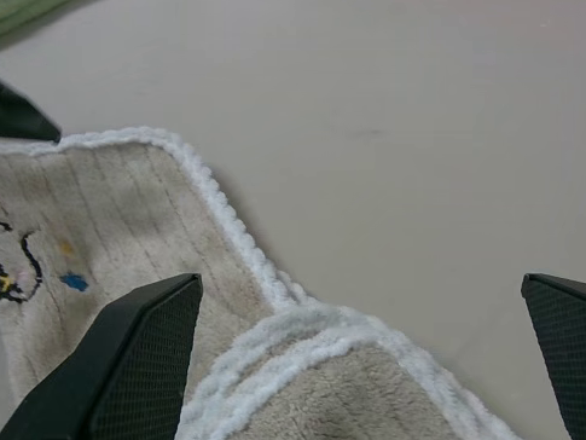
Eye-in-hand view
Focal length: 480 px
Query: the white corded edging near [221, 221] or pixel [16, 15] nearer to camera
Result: The white corded edging near [221, 221] sits closer.
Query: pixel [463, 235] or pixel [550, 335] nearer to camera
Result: Pixel [550, 335] sits closer.
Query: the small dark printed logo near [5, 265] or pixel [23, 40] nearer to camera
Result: The small dark printed logo near [5, 265] sits closer.
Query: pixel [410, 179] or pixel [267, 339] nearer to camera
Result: Pixel [267, 339] sits closer.
